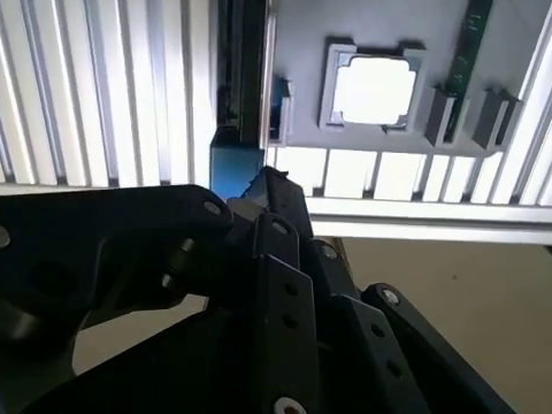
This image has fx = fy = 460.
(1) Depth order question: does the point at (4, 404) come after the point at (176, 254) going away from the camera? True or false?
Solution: False
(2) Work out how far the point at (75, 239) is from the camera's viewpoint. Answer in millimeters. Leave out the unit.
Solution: 81
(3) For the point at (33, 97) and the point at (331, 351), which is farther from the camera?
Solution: point at (33, 97)
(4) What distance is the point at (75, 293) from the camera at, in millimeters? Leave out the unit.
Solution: 71
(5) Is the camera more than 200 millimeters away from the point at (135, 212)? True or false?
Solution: False
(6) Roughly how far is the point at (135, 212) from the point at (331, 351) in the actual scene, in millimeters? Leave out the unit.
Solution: 51
